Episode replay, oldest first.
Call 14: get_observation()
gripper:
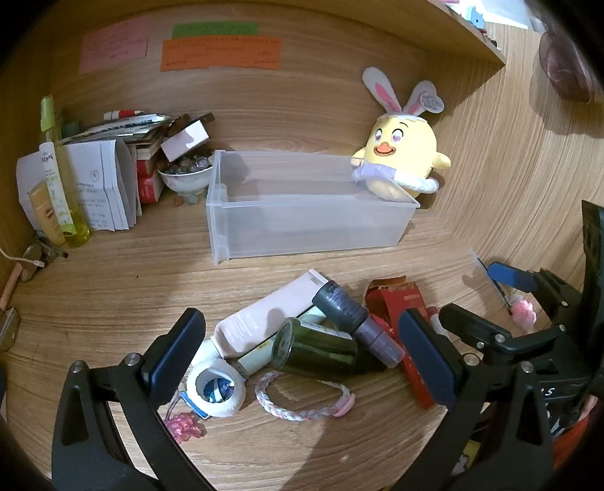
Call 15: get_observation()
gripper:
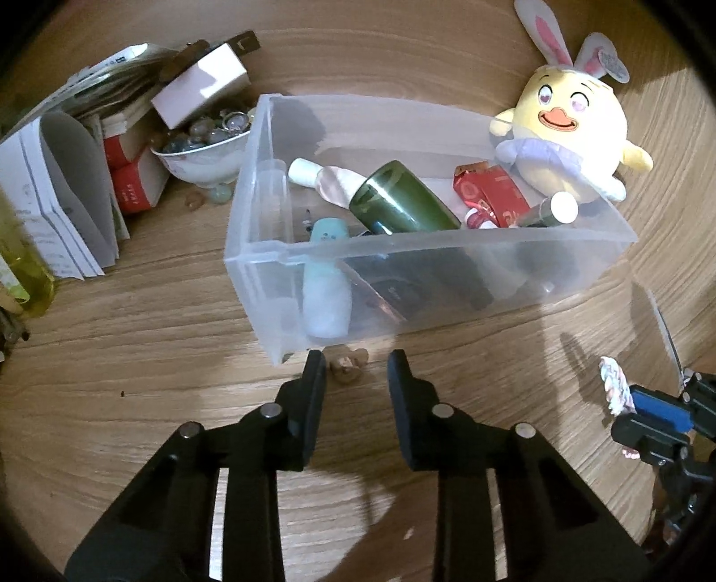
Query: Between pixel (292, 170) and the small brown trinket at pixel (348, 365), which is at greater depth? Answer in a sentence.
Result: Of pixel (292, 170) and the small brown trinket at pixel (348, 365), the more distant from the viewpoint is pixel (292, 170).
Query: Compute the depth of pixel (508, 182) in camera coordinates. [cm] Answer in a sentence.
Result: Looking through the camera, pixel (508, 182) is about 21 cm away.
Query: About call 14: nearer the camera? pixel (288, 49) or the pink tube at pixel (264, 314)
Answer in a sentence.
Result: Between pixel (288, 49) and the pink tube at pixel (264, 314), the one closer to the camera is the pink tube at pixel (264, 314).
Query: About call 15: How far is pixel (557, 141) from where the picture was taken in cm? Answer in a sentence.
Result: Pixel (557, 141) is at a depth of 20 cm.
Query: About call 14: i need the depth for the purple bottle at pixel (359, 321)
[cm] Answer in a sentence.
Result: The range from the camera to the purple bottle at pixel (359, 321) is 17 cm.
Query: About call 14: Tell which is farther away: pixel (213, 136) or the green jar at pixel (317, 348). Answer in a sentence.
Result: Of the two, pixel (213, 136) and the green jar at pixel (317, 348), the farther is pixel (213, 136).
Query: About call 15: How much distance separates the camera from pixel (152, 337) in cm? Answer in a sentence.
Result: Pixel (152, 337) has a depth from the camera of 12 cm.
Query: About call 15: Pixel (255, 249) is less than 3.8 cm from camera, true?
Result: no
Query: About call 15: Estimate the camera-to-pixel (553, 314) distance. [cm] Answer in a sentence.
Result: The z-distance from the camera to pixel (553, 314) is 16 cm.
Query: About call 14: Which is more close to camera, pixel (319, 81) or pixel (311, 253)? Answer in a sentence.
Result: When pixel (319, 81) and pixel (311, 253) are compared by distance to the camera, the closer is pixel (311, 253).
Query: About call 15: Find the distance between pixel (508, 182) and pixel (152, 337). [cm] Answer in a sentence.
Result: Pixel (508, 182) and pixel (152, 337) sit about 29 cm from each other.
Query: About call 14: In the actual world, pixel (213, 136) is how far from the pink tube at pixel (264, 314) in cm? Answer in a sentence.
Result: The pink tube at pixel (264, 314) lies at a distance from pixel (213, 136) of about 34 cm.
